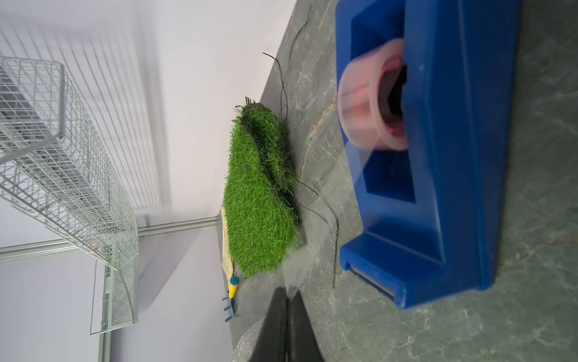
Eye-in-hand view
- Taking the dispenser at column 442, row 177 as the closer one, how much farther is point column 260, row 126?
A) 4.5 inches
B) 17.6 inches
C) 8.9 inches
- C)
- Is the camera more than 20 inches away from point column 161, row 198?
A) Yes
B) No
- A)
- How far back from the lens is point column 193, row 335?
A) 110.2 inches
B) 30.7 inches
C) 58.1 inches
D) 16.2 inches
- B)
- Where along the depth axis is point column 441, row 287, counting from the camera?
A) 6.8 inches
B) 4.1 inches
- B)
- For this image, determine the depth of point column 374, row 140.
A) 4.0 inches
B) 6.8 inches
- A)
